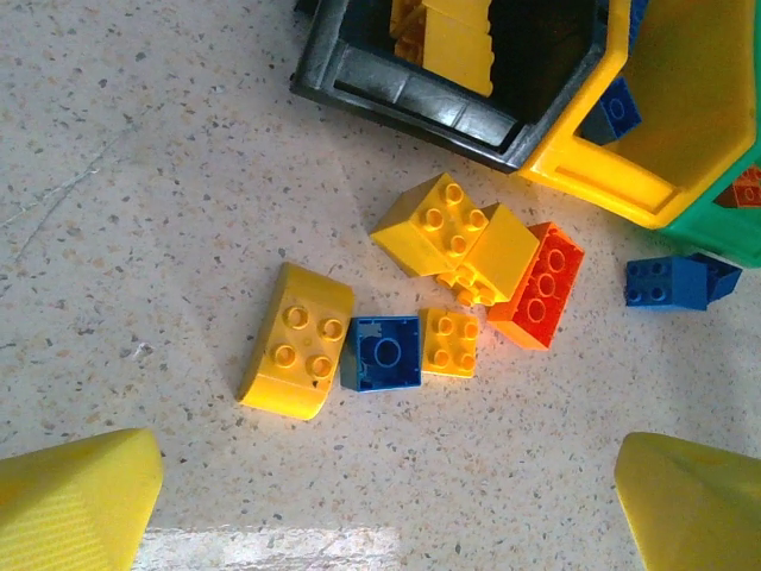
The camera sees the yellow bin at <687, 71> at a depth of 28 cm.
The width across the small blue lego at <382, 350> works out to 4 cm.
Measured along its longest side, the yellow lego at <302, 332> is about 6 cm.
